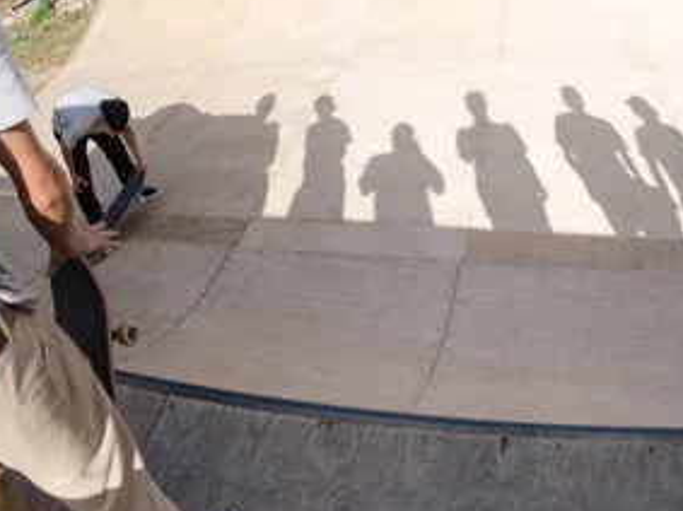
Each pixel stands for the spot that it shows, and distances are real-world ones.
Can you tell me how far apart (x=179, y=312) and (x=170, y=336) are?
334 millimetres

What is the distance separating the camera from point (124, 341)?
9.67 feet

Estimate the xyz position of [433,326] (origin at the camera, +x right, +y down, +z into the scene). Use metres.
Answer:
(0.63, 0.48, 5.75)

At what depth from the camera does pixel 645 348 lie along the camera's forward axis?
5372mm

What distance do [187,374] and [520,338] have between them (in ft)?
6.91

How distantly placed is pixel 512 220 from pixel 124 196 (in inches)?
125

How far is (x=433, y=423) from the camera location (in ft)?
10.4

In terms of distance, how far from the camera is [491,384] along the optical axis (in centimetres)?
499

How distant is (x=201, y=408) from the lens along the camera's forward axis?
136 inches

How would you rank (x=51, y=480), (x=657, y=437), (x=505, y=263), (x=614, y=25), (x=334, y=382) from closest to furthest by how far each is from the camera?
(x=51, y=480) < (x=657, y=437) < (x=334, y=382) < (x=505, y=263) < (x=614, y=25)

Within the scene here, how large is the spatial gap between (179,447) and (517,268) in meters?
3.63

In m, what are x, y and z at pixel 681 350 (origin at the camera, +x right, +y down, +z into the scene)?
(2.20, 0.62, 5.30)

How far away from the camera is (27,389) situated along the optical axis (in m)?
1.91

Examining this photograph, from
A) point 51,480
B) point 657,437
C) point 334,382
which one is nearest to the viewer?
point 51,480

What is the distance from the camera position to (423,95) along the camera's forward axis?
345 inches

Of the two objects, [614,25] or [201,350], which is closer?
[201,350]

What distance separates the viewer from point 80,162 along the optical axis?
6.61 m

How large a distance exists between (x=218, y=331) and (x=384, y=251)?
4.80 feet

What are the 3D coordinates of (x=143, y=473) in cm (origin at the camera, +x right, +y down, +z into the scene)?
(-49, 55, 227)

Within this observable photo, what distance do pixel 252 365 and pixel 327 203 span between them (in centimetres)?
233

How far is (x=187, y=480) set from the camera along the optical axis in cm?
322

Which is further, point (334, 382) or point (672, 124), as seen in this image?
point (672, 124)

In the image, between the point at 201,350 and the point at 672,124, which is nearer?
the point at 201,350
